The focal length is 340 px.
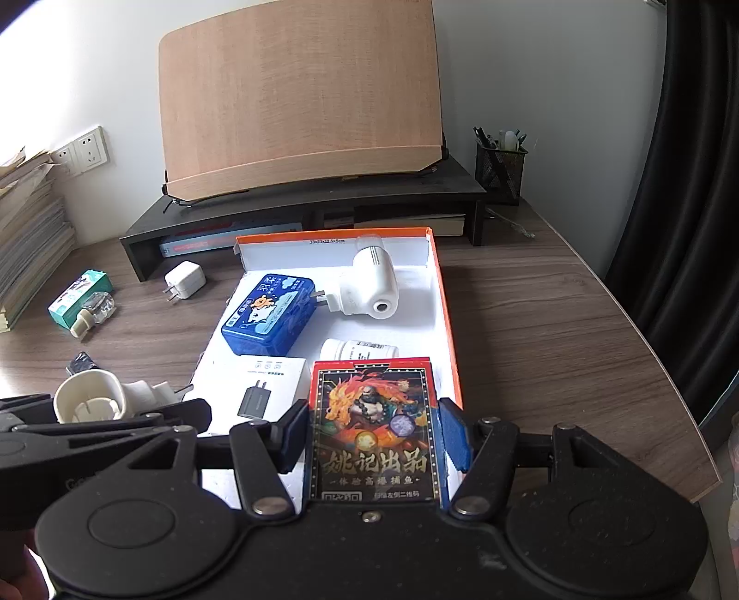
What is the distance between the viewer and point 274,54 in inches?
13.20

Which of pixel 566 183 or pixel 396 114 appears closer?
pixel 396 114

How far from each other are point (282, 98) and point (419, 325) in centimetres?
34.0

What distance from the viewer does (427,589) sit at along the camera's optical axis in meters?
0.04

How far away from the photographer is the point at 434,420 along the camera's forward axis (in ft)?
0.43

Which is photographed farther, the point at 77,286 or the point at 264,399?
the point at 77,286

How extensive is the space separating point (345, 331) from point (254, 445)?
241 mm

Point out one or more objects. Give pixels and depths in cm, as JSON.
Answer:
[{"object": "pen holder", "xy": [501, 169], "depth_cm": 48.9}, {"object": "red card box", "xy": [374, 429], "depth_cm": 12.8}]

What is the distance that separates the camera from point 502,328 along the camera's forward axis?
12.52 inches

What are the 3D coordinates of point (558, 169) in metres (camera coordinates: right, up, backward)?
(0.371, 0.307, -0.565)

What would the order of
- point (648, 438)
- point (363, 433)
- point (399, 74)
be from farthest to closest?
point (399, 74) > point (648, 438) > point (363, 433)

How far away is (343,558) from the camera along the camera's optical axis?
0.147 feet

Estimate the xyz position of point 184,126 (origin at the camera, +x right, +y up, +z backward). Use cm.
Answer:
(-26.2, 27.5, -37.1)

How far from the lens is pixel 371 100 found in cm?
37.7

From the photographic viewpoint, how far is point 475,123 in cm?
51.1

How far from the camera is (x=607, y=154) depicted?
0.54 meters

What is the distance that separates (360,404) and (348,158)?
360mm

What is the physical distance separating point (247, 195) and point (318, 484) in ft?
1.34
